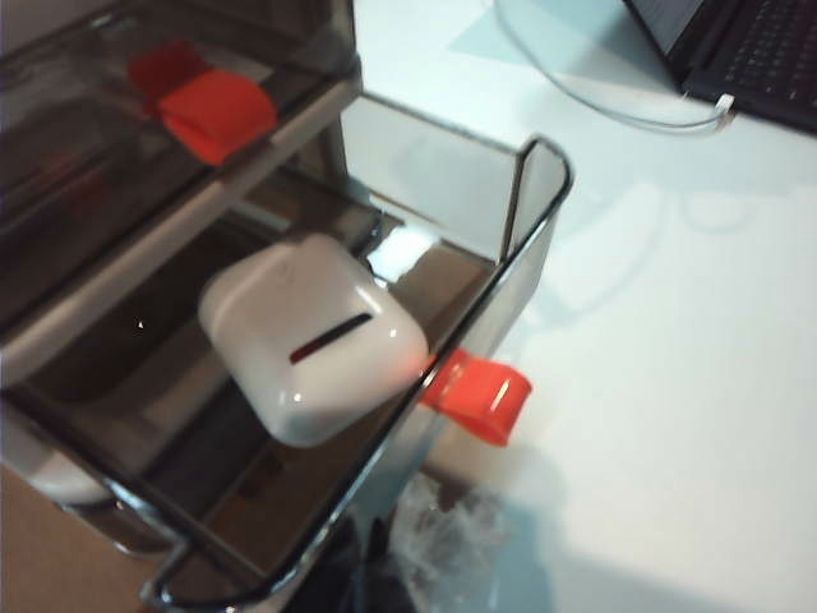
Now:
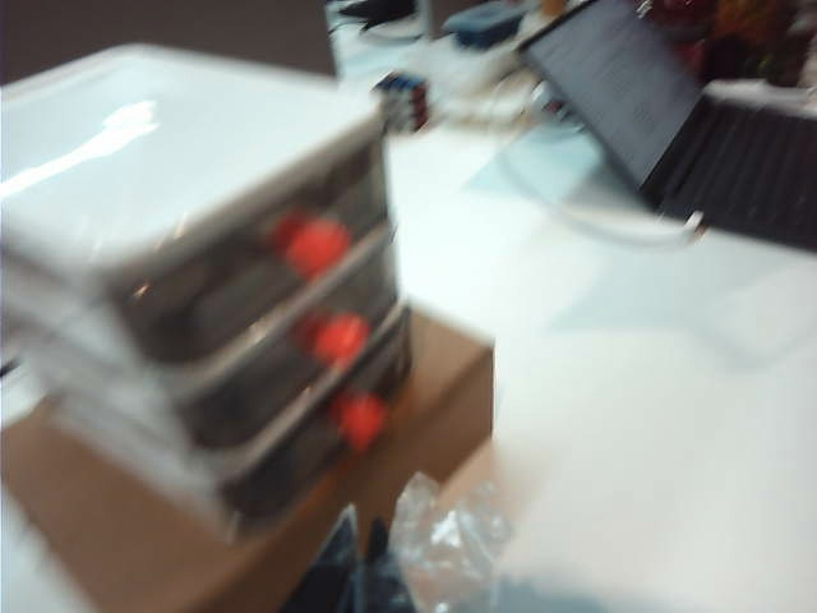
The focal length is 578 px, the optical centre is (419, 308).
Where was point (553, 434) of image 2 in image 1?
[550, 362]
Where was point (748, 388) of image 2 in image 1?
[778, 312]
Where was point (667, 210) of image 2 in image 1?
[692, 88]
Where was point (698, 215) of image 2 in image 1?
[729, 96]
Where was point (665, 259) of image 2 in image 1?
[688, 149]
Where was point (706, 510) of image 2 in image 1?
[726, 458]
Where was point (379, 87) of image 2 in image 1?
out of view
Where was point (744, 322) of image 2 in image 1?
[776, 231]
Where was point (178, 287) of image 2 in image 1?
out of view
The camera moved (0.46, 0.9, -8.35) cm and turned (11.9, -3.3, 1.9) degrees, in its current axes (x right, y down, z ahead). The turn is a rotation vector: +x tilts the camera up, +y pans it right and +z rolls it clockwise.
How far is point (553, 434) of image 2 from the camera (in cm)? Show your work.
In image 1: (550, 362)
Lens distortion: small
Corrected for the turn = (550, 362) rotated by (-11.9, 3.3, -1.9) degrees = (596, 484)
Shift in y = 484 - 434 = 50 px
Pixels from centre = 484 - 308 = 176 px
Depth = (focal length * move down - pixels from centre * move ahead) / shift = (578 * 0.9 - 176 * (-8.35)) / 50 = (520.2 - (-1469.6)) / 50 = 1989.8 / 50 = 39.8 cm
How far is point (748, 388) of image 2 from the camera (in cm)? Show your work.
In image 1: (778, 312)
Lens distortion: small
Corrected for the turn = (778, 312) rotated by (-11.9, 3.3, -1.9) degrees = (837, 423)
Shift in x = 837 - 748 = 89 px
Pixels from centre = 837 - 419 = 418 px
Depth = (focal length * move right - pixels from centre * move ahead) / shift = (578 * 0.46 - 418 * (-8.35)) / 89 = (265.88 - (-3490.3)) / 89 = 3756.18 / 89 = 42.2 cm
